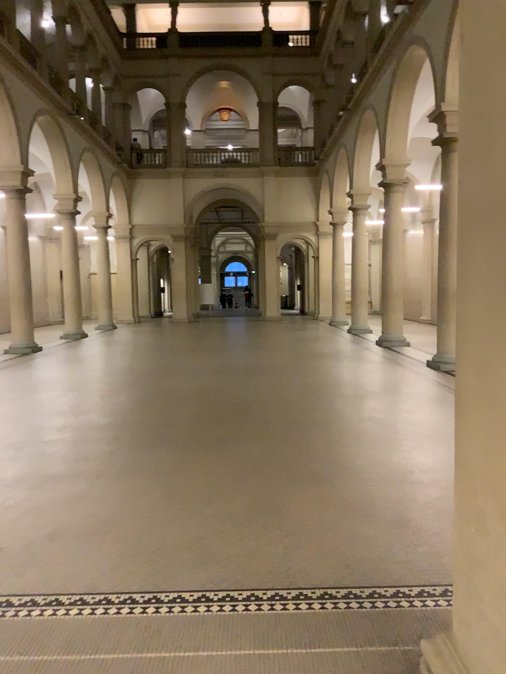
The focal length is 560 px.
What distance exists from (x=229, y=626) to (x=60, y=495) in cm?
210

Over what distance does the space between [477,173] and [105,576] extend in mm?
2658

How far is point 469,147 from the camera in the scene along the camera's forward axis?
5.93ft

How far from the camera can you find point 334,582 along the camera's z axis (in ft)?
9.55

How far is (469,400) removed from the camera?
1.88 metres

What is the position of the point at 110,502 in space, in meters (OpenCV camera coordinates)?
(-1.01, 1.24, 4.02)

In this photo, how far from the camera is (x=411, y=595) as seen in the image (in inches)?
109

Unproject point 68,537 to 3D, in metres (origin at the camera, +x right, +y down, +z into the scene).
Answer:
(-1.14, 1.30, 3.50)

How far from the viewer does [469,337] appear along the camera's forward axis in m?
1.89

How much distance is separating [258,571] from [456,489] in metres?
1.49

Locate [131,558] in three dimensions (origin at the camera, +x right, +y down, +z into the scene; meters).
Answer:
(-0.69, 1.31, 3.20)

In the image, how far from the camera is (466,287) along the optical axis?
1884 mm

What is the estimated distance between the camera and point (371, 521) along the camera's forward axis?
362 centimetres

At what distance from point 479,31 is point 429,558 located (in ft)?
8.67

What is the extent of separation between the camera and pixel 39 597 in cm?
282

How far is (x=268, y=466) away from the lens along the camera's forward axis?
471 centimetres

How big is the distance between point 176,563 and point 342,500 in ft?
4.46
